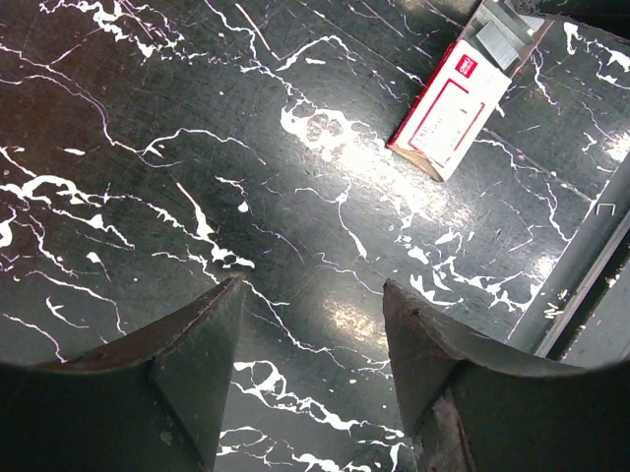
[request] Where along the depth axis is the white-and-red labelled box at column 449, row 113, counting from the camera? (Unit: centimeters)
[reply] Around 21.5 centimeters.
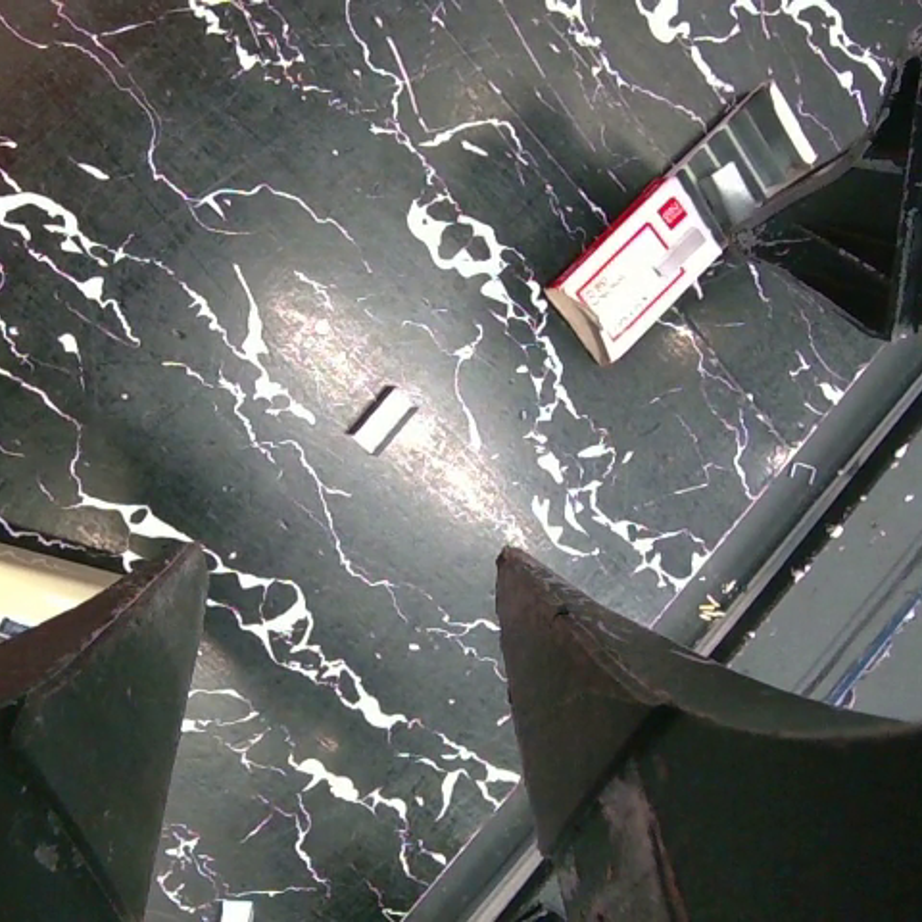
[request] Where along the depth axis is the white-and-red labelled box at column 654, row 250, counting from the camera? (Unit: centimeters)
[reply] Around 29.8 centimeters.
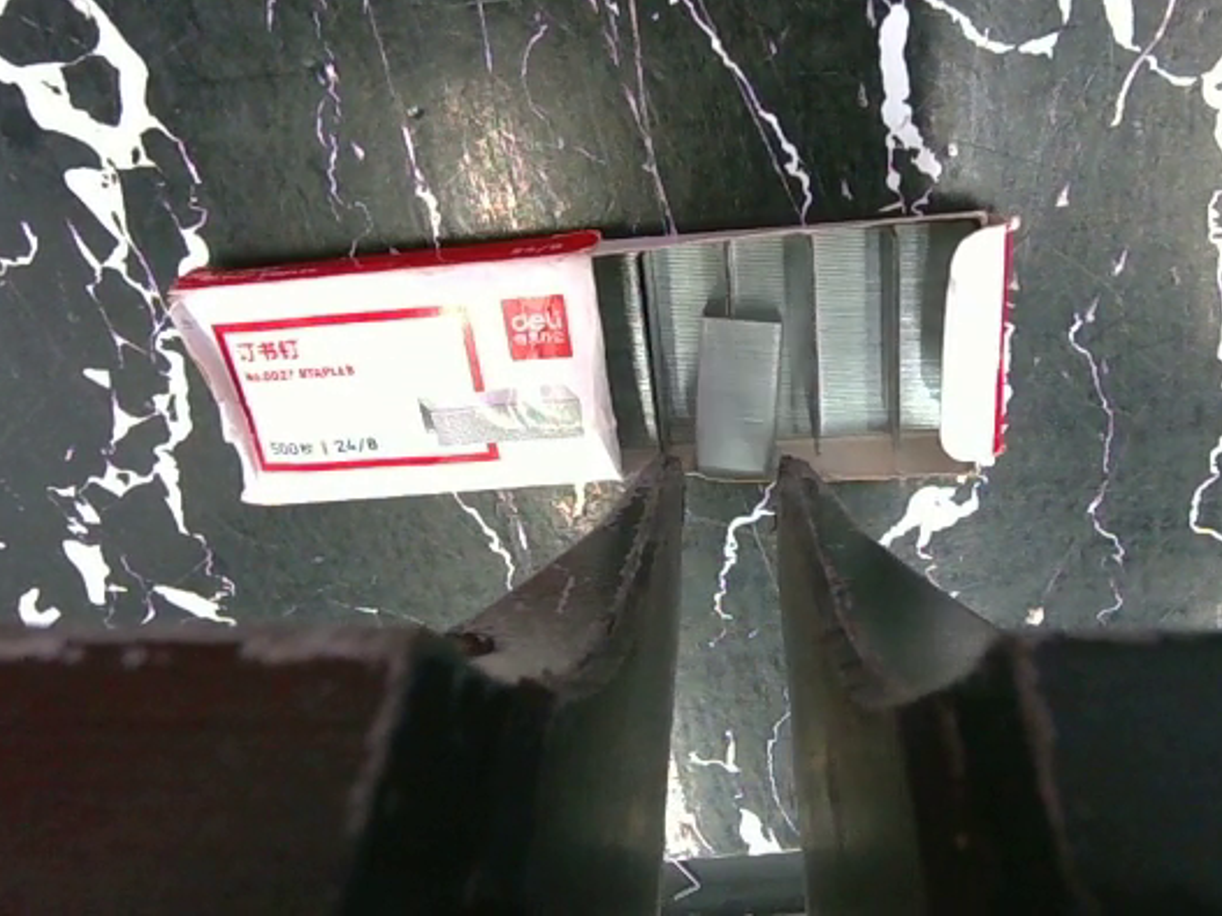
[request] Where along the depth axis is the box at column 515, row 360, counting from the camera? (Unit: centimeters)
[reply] Around 14.2 centimeters.
